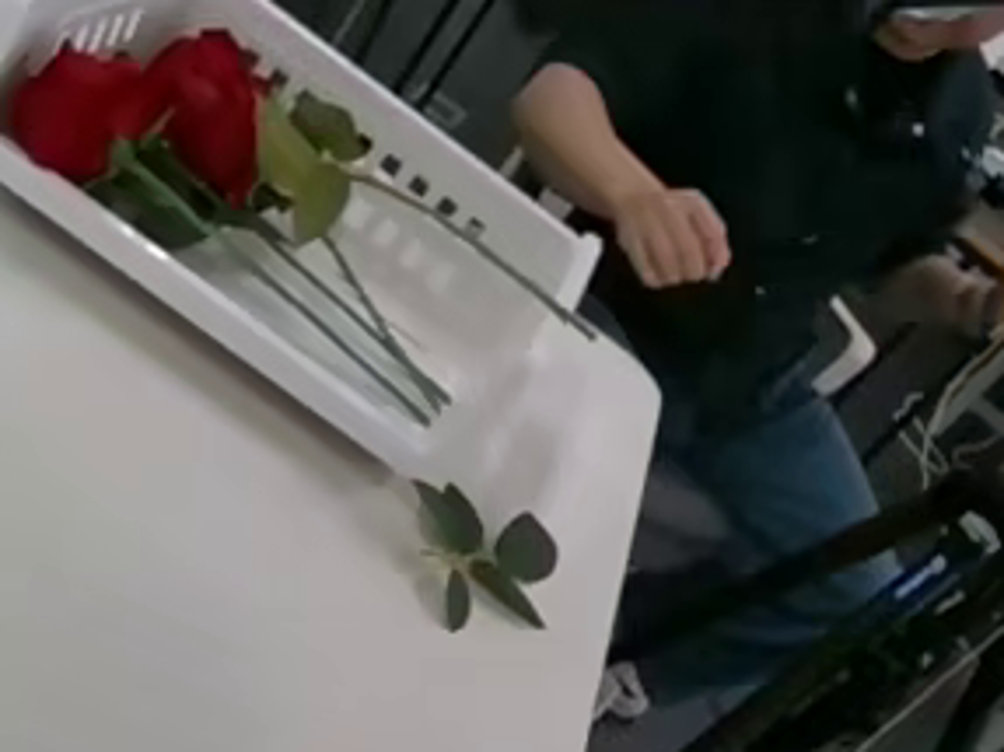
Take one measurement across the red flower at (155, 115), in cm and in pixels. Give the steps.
Actual span ≈ 15.5 cm
Edges: (11, 108), (256, 120)
Span in pixels = √((256 - 11)² + (120 - 108)²) = 245 px
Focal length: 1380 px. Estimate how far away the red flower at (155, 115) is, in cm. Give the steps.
Distance from the camera = focal length × actual span / span in pixels = 1380 × 15.5 / 245 = 87.3 cm
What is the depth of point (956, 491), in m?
1.40
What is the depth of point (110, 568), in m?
0.65
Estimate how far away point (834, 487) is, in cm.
178.3
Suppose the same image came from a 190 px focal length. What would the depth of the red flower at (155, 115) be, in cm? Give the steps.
Distance from the camera = focal length × actual span / span in pixels = 190 × 15.5 / 245 = 12.0 cm
